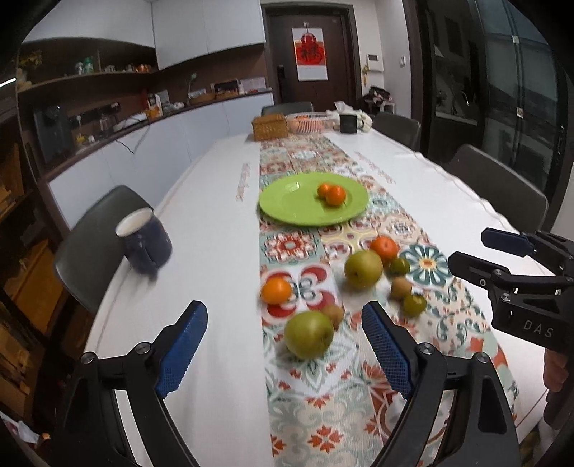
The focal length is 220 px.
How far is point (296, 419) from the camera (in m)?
0.158
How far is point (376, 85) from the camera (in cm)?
180.9
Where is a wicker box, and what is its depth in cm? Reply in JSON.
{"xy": [268, 127], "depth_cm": 89.9}
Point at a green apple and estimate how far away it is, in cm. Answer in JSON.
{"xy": [309, 331], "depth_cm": 18.8}
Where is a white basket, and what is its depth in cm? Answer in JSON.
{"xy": [309, 122], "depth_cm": 93.1}
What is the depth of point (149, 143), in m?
1.173
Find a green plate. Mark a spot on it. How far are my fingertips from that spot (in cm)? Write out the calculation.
Where the fingertips would meet: at (284, 301), depth ≈ 13.1 cm
Green plate: at (290, 200), depth ≈ 45.3 cm
Ahead = object depth - fingertip depth = 45.3 - 13.1 = 32.2 cm
Right of the fingertips ≈ 1.2 cm
Down from the fingertips ≈ -12.6 cm
Distance = √(ahead² + right² + down²) = √(32.2² + 1.2² + (-12.6)²) = 34.6 cm
